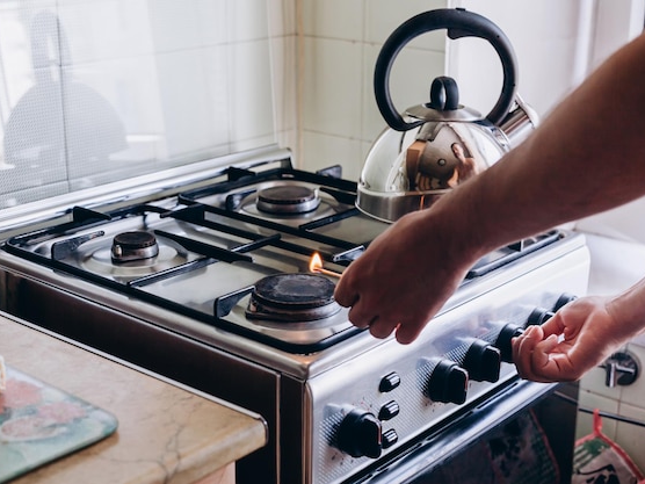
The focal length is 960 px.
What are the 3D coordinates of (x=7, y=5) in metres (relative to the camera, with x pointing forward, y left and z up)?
(1.42, 0.46, 0.35)

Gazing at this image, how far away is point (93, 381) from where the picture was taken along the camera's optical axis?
1028 millimetres

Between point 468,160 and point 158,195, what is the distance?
55 centimetres

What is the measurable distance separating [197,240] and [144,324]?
0.84 feet

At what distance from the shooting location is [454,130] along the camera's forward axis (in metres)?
1.41

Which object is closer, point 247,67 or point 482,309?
point 482,309

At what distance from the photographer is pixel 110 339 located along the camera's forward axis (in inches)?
48.5

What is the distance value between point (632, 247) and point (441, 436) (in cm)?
94

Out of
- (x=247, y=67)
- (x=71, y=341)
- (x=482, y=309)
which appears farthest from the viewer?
(x=247, y=67)

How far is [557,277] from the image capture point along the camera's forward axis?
1.48 m

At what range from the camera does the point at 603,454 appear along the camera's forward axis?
5.85 ft

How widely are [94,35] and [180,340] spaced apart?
2.08 ft

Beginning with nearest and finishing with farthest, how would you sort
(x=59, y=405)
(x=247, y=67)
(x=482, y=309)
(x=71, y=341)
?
1. (x=59, y=405)
2. (x=71, y=341)
3. (x=482, y=309)
4. (x=247, y=67)

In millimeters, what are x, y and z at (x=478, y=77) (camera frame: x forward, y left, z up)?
(1819, -295, 312)

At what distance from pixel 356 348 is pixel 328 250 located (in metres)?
0.33

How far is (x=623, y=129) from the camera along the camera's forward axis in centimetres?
70

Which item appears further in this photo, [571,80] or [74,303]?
[571,80]

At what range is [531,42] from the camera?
193cm

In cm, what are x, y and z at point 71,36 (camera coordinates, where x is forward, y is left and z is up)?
(152, 40, 32)

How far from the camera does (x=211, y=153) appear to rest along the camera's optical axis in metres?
1.81

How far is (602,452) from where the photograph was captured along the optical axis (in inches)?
70.3

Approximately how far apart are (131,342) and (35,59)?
53 centimetres
